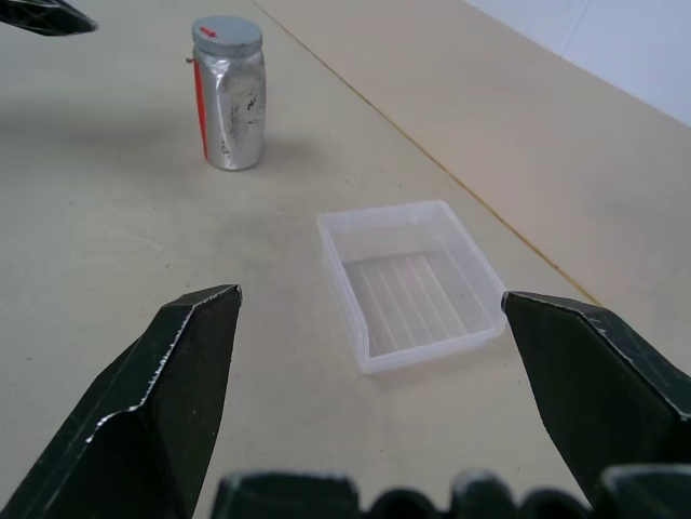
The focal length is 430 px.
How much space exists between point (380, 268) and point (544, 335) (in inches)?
8.85

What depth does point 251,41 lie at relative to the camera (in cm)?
29.6

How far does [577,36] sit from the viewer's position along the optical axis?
64.7 cm

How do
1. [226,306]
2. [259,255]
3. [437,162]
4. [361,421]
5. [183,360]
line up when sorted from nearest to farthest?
[183,360]
[226,306]
[361,421]
[259,255]
[437,162]

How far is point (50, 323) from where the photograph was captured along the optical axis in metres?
0.24

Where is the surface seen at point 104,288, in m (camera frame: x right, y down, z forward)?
(-0.149, 0.018, 0.266)

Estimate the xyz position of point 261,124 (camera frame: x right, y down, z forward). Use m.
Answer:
(-0.065, -0.109, 0.346)

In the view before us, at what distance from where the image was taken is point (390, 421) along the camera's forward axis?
0.771 ft

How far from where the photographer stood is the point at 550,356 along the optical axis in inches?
3.29

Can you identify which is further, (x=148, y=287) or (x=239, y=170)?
(x=239, y=170)

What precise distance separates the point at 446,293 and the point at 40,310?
0.848 ft

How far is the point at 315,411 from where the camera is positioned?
23.4 cm

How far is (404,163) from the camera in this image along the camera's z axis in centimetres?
40.7

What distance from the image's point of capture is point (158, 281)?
27.6cm

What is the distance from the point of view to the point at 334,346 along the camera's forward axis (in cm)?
26.3

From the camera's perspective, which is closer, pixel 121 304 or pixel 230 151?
pixel 121 304

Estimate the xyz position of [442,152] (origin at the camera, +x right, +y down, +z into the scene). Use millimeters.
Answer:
(101, -107, 430)

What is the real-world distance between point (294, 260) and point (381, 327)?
0.261 ft

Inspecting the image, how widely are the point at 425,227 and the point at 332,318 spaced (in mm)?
119

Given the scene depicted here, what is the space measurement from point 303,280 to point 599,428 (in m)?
0.24

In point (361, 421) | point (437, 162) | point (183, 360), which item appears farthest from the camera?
point (437, 162)
